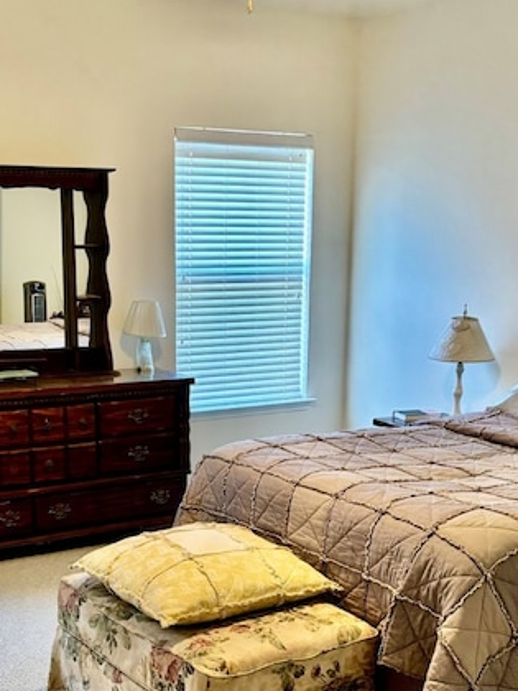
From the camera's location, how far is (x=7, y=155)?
5.16 m

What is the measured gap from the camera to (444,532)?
9.48 feet

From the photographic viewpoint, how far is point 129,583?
300 centimetres

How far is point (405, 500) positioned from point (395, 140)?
3335 millimetres

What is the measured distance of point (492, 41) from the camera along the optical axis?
542 centimetres

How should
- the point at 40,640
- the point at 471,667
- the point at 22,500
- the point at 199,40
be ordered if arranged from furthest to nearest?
the point at 199,40 > the point at 22,500 > the point at 40,640 > the point at 471,667

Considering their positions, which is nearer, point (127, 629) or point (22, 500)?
point (127, 629)

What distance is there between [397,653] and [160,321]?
9.54 feet

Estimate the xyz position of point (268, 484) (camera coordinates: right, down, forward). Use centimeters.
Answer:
(3, 48, 355)

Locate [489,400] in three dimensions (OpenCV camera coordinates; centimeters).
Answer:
(122, 30, 548)

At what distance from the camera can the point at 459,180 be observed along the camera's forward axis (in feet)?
18.5

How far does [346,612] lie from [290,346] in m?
3.33

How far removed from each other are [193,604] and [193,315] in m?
3.17

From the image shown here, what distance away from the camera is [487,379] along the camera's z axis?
18.0 ft

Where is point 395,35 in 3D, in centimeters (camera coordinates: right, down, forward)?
(76, -170, 602)

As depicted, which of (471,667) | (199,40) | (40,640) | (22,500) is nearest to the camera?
(471,667)

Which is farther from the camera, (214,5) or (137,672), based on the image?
(214,5)

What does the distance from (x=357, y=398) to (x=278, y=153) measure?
60.4 inches

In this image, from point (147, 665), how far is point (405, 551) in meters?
0.81

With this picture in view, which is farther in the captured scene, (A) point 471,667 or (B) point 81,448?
(B) point 81,448

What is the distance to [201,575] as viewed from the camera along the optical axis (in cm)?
294

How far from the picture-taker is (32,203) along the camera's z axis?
17.0ft

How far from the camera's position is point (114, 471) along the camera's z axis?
5040mm
